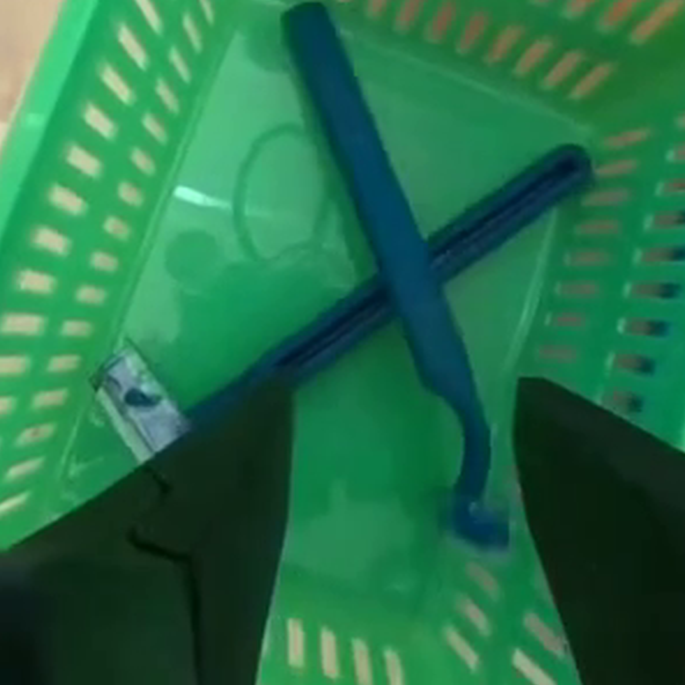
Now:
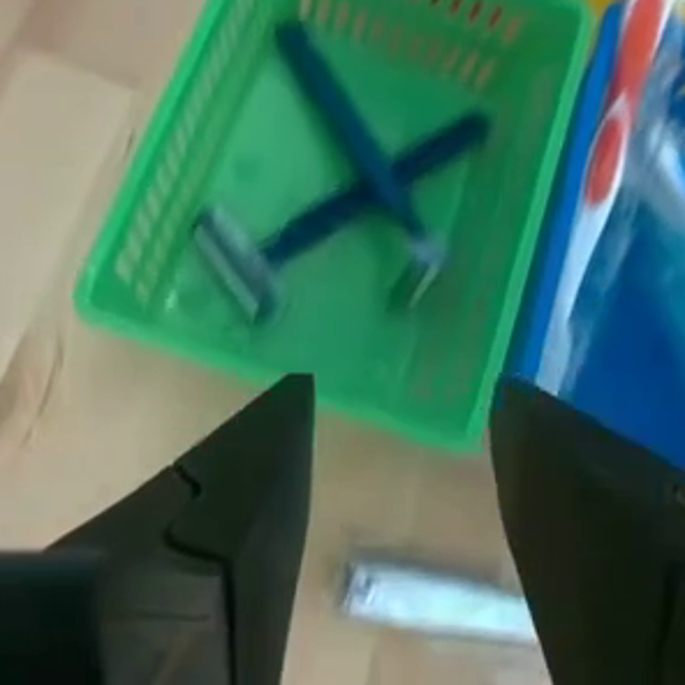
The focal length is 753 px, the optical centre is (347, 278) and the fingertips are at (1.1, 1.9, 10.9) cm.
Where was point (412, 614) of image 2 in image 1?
out of view
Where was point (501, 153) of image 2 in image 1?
[616, 233]
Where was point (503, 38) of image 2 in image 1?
[633, 29]
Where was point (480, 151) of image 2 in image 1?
[575, 213]
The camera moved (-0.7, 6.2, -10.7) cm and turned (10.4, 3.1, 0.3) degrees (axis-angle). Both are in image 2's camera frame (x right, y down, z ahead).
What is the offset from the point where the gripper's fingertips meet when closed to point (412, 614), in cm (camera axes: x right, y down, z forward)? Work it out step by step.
In image 1: out of view, so can't triangulate
Estimated depth ≈ 23.3 cm
Right of the camera = (x - centre x) * depth / focal length = (412 - 347) * 23.3 / 753 = 2.0 cm
Down from the camera = (y - centre y) * depth / focal length = (614 - 278) * 23.3 / 753 = 10.4 cm
From the fingertips = (right, down, depth) - fingertips = (2.0, 10.4, 23.3) - (1.1, 1.9, 10.9) = (0.9, 8.5, 12.4) cm
Between the fingers? no
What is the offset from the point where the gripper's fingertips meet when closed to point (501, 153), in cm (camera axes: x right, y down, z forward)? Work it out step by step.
In image 1: (616, 233)
Lens distortion: small
With the camera's turn undone = (616, 233) rotated by (-10.4, -3.1, -0.3) degrees = (572, 369)
Disparity in y = 369 - 153 = 216 px
Pixels from centre = 369 - 278 = 91 px
Depth = (focal length * move down - pixels from centre * move ahead) / disparity = (753 * 6.2 - 91 * (-10.7)) / 216 = (4668.6 - (-973.7)) / 216 = 5642.3 / 216 = 26.1 cm
Right of the camera = (x - centre x) * depth / focal length = (501 - 347) * 26.1 / 753 = 5.3 cm
Down from the camera = (y - centre y) * depth / focal length = (153 - 278) * 26.1 / 753 = -4.3 cm
From the fingertips = (right, down, depth) - fingertips = (5.3, -4.3, 26.1) - (1.1, 1.9, 10.9) = (4.2, -6.2, 15.2) cm
Between the fingers? no
